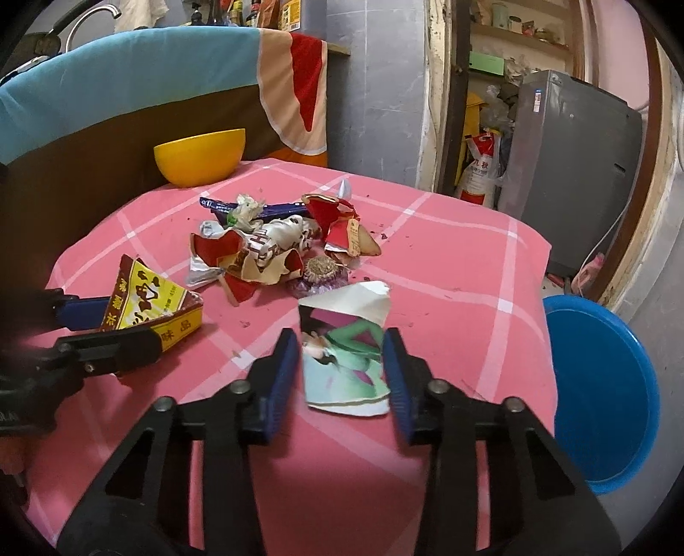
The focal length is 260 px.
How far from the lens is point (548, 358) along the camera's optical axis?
0.359 feet

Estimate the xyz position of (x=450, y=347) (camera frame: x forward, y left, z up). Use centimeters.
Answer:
(11.7, -5.6, -3.7)

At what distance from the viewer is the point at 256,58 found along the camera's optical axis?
1.052ft

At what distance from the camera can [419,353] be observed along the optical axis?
118 millimetres

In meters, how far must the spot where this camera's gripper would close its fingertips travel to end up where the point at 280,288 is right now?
0.06

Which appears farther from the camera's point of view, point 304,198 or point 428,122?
point 428,122

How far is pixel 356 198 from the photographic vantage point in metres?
0.28

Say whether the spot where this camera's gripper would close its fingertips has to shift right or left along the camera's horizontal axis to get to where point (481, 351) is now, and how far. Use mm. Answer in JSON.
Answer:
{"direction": "right", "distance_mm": 68}

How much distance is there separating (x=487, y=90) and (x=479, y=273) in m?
1.57

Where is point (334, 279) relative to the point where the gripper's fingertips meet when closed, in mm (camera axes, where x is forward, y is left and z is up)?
(25, 3, 32)

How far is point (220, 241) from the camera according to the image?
0.481 ft

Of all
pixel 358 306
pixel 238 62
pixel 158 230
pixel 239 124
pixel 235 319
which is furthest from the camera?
pixel 239 124

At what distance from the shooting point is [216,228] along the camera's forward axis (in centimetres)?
16.8

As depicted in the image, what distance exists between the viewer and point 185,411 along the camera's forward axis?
2.58 inches

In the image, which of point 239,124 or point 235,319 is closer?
point 235,319

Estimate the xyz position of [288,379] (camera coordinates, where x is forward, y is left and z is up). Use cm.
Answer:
(9.5, 1.9, -4.2)

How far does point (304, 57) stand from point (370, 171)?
37.7 centimetres

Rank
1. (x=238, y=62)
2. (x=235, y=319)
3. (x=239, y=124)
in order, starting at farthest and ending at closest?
(x=239, y=124) > (x=238, y=62) > (x=235, y=319)

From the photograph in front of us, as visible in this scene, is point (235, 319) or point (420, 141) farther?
point (420, 141)

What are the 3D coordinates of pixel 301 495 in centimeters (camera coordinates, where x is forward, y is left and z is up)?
(6.9, 1.3, -8.1)

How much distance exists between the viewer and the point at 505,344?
0.359ft

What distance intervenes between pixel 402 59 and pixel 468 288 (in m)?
0.62

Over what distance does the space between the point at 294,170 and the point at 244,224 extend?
0.659 feet

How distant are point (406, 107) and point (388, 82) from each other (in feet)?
0.27

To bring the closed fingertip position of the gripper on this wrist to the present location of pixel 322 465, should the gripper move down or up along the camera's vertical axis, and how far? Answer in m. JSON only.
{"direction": "down", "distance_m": 0.036}

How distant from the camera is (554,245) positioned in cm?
81.5

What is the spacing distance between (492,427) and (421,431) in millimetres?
24
